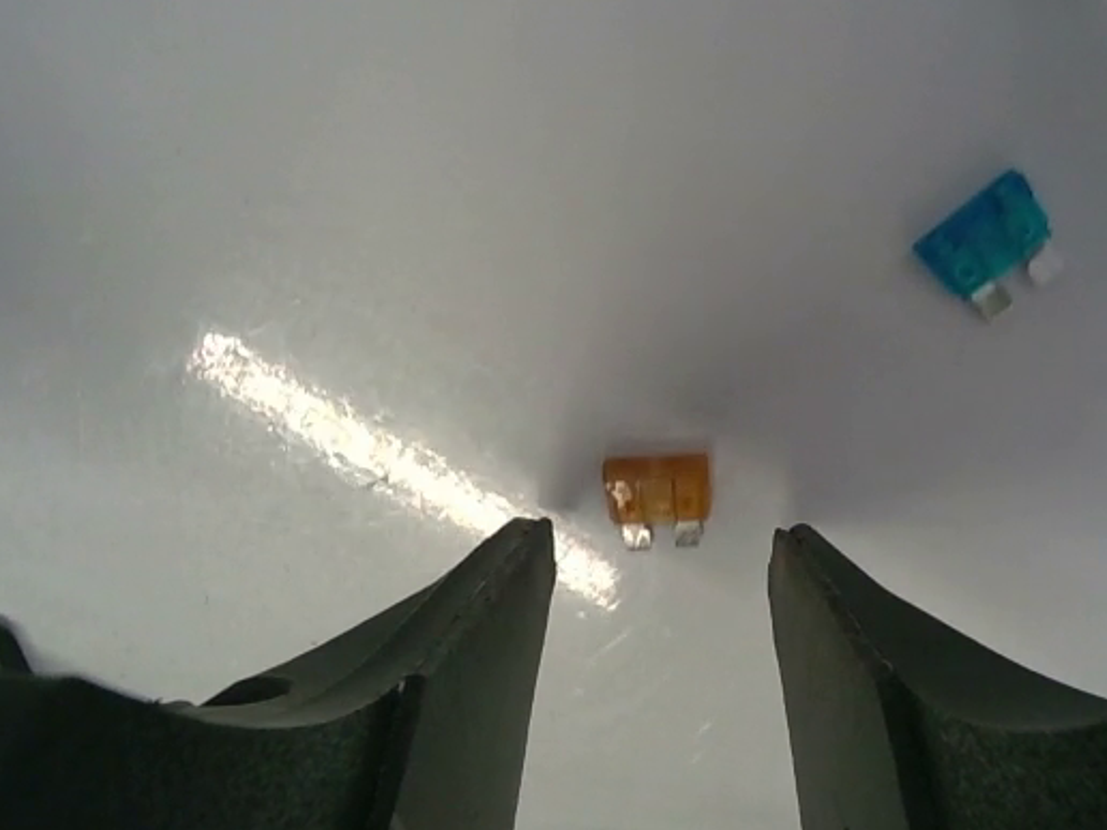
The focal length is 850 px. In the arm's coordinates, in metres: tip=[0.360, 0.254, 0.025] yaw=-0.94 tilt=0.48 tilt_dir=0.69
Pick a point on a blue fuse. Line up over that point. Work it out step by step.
Blue fuse: at (996, 232)
Going straight down, the gripper lands at: (645, 527)
Error right in the picture: about 0.056 m
Error up in the picture: about 0.052 m
Picture right, in the arm's axes = (cos(yaw), sin(yaw)) = (cos(-0.94), sin(-0.94)) = (0.590, -0.808)
Picture up, in the arm's axes = (-sin(yaw), cos(yaw)) = (0.808, 0.590)
Move = error right * picture right + error up * picture up = 0.056 * (0.590, -0.808) + 0.052 * (0.808, 0.590) = (0.075, -0.015) m
Target = tip + move = (0.360, 0.254) + (0.075, -0.015) = (0.435, 0.239) m
Distance to move = sqrt(0.075^2 + (-0.015)^2) = 0.076 m
Lined up before moving (within 0.02 m)? 0.076 >= 0.02, so no
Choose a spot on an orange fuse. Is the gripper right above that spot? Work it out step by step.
Orange fuse: at (653, 490)
Going straight down, the gripper lands at: (645, 527)
Error right in the picture: about 0.002 m
Error up in the picture: about 0.007 m
Picture right, in the arm's axes = (cos(yaw), sin(yaw)) = (cos(-0.94), sin(-0.94)) = (0.590, -0.808)
Picture up, in the arm's axes = (-sin(yaw), cos(yaw)) = (0.808, 0.590)
Move = error right * picture right + error up * picture up = 0.002 * (0.590, -0.808) + 0.007 * (0.808, 0.590) = (0.007, 0.003) m
Target = tip + move = (0.360, 0.254) + (0.007, 0.003) = (0.367, 0.257) m
Distance to move = sqrt(0.007^2 + 0.003^2) = 0.008 m
Lined up (within 0.02 m)? 0.008 < 0.02, so yes
